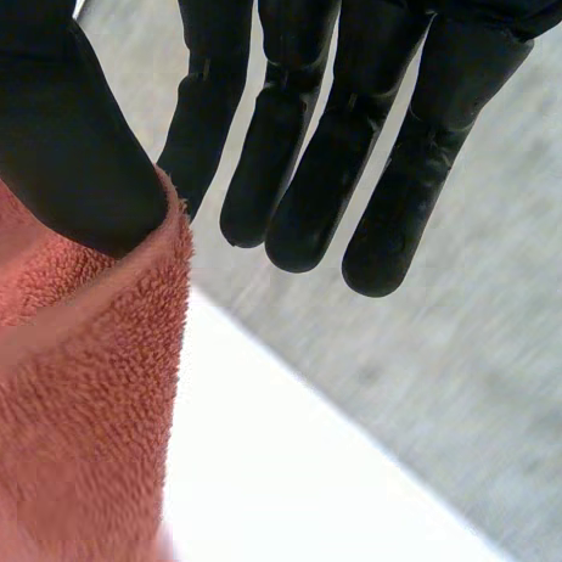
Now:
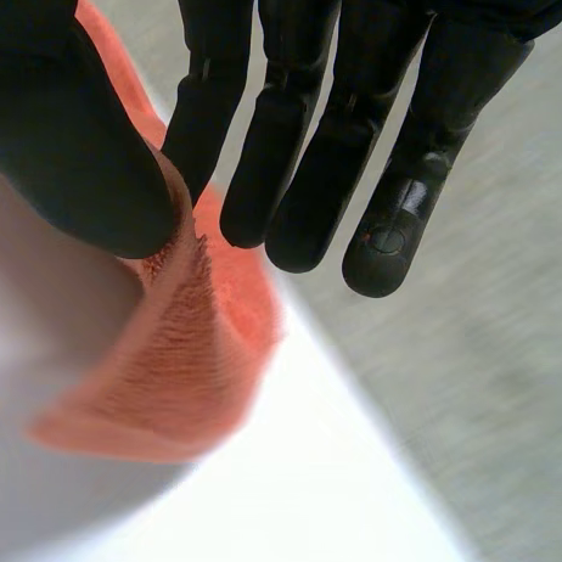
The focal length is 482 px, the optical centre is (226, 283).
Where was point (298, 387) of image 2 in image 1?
[341, 484]
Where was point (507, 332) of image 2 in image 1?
[527, 375]
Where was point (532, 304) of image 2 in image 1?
[540, 342]
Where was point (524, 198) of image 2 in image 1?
[496, 246]
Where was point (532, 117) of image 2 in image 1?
[476, 174]
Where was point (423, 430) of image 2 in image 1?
[481, 494]
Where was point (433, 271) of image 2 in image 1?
[436, 333]
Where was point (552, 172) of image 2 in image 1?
[513, 216]
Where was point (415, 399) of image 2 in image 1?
[461, 464]
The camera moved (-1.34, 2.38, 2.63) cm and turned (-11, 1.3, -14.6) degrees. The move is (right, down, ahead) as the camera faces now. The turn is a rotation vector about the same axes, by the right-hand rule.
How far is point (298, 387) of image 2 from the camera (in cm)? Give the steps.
In image 1: (341, 484)
Lens distortion: small
With the camera's turn undone = (341, 484) rotated by (11, -1.3, 14.6) degrees = (283, 402)
Parallax in x = 283 - 298 = -15 px
Pixels from centre = 283 - 226 = 57 px
Depth = (focal length * move right - pixels from centre * move ahead) / parallax = (482 * (-1.34) - 57 * 2.63) / (-15) = (-645.88 - 149.91) / (-15) = -795.79 / (-15) = 53.1 cm
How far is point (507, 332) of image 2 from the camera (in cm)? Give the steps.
In image 1: (527, 375)
Lens distortion: small
With the camera's turn undone = (527, 375) rotated by (11, -1.3, 14.6) degrees = (483, 350)
Parallax in x = 483 - 507 = -24 px
Pixels from centre = 483 - 226 = 257 px
Depth = (focal length * move right - pixels from centre * move ahead) / parallax = (482 * (-1.34) - 257 * 2.63) / (-24) = (-645.88 - 675.91) / (-24) = -1321.79 / (-24) = 55.1 cm
